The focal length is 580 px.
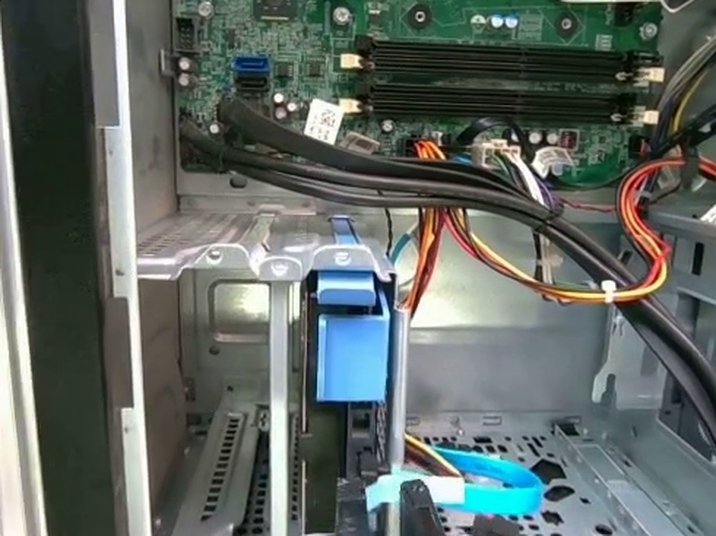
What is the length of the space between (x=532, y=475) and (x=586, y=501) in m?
0.10

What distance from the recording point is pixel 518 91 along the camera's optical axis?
0.958 feet

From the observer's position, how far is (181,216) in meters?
0.28

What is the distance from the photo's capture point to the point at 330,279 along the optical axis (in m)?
0.17

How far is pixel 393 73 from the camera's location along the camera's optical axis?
28.4cm

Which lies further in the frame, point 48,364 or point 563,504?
point 563,504

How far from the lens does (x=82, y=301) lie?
145 millimetres

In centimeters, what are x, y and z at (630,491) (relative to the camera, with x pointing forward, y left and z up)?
(29.2, -13.7, -11.3)

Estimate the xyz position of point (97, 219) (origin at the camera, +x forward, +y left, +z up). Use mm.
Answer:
(143, 65, 12)

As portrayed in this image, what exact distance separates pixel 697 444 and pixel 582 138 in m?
0.16

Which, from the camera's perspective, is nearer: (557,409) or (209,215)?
(209,215)

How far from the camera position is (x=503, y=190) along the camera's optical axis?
0.25m

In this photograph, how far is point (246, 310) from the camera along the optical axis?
0.32m

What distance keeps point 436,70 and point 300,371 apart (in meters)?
0.18

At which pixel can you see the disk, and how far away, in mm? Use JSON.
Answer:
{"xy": [351, 346], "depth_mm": 172}

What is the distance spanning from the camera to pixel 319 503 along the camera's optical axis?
0.19 metres

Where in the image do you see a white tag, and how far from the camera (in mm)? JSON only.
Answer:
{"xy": [322, 124], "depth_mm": 226}

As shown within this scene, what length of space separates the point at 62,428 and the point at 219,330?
0.17 metres

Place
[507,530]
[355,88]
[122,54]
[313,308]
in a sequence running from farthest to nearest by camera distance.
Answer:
[355,88] → [507,530] → [313,308] → [122,54]
